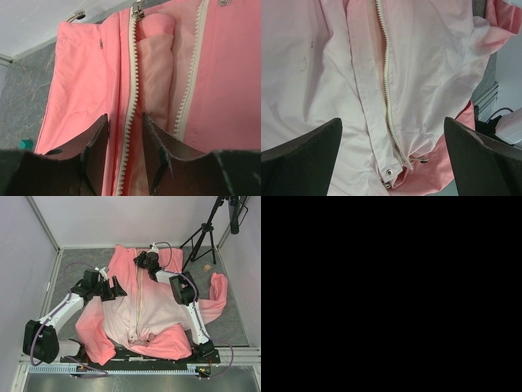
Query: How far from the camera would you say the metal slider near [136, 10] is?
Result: 161 mm.
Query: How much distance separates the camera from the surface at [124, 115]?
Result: 148 mm.
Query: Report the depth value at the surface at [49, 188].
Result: 44 mm.
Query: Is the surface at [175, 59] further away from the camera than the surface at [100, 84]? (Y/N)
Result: N.
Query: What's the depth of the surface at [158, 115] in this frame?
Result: 145 mm.
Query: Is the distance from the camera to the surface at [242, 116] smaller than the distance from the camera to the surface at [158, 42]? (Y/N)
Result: Y.
